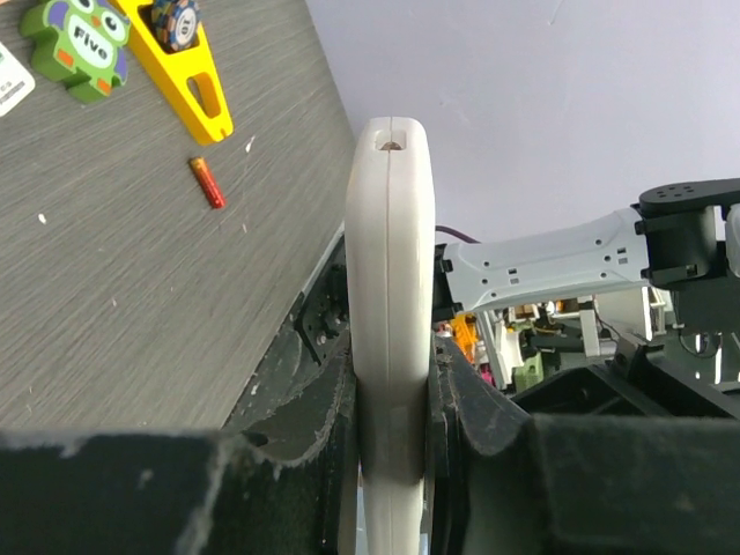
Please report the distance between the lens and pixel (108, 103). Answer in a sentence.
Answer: It's roughly 342 mm from the lens.
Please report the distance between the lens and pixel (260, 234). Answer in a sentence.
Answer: It's roughly 485 mm from the lens.
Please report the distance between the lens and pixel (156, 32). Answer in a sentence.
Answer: It's roughly 378 mm from the lens.
